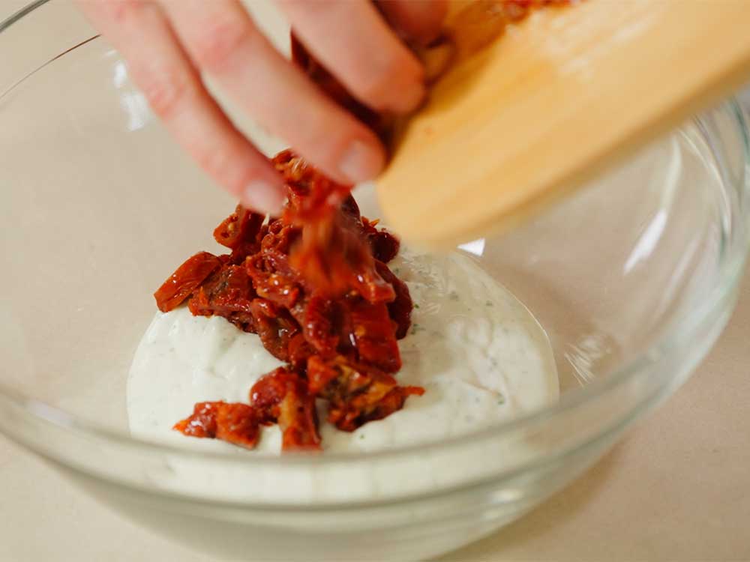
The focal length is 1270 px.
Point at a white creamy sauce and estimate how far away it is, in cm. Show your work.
Location: (436, 357)
Edge pixels: (127, 390), (550, 348)
Apparent span = √((550 − 127)² + (390 − 348)²) = 425 px
Physical span ≈ 13.0 cm
Depth = focal length × physical span ÷ apparent span = 1270 × 13.0 ÷ 425 = 38.8 cm
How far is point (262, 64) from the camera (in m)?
0.298
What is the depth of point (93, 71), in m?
0.452
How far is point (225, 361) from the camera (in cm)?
38.8
